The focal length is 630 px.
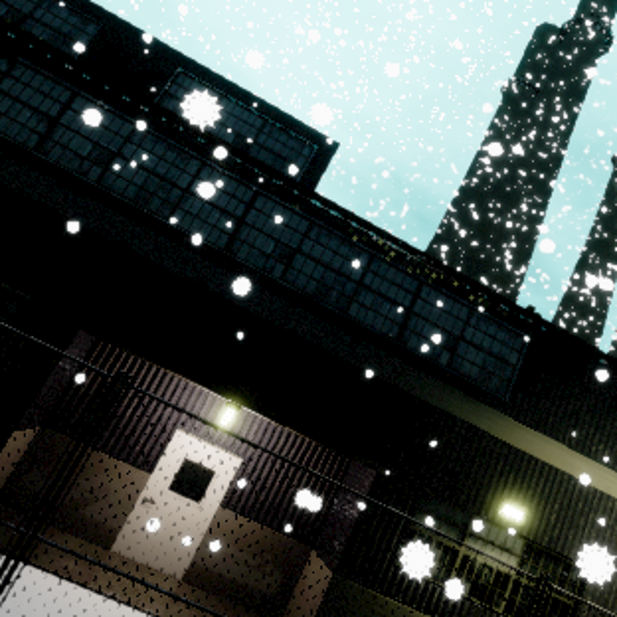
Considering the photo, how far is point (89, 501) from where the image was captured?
13.6 m

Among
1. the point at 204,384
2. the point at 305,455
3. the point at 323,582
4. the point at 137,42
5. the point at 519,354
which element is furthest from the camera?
the point at 137,42

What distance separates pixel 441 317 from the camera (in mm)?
13247

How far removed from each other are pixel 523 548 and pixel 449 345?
4.30m

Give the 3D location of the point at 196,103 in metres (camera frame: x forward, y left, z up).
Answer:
(2.88, 0.49, 0.94)

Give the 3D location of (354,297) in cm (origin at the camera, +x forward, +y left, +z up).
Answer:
(1299, -102, 28)

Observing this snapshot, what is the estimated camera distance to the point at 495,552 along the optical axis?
12.8 metres

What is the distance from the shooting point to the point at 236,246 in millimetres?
12717

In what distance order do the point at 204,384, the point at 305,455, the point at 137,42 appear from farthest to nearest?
1. the point at 137,42
2. the point at 305,455
3. the point at 204,384

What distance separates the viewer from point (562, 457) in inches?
518

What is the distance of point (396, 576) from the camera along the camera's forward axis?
485 inches

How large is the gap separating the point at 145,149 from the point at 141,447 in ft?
19.7

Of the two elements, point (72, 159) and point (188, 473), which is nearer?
point (72, 159)

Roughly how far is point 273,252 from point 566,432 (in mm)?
7255

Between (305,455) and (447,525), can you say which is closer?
(447,525)

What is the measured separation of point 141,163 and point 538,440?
32.2 ft

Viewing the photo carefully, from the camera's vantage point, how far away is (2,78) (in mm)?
12370

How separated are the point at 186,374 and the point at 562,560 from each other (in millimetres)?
8455

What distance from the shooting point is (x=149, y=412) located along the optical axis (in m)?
13.9

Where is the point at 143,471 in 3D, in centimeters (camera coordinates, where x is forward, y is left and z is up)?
(1377, 317, -315)

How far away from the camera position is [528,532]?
1285cm

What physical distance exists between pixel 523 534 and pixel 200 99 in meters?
12.3

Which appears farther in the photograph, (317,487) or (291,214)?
(317,487)
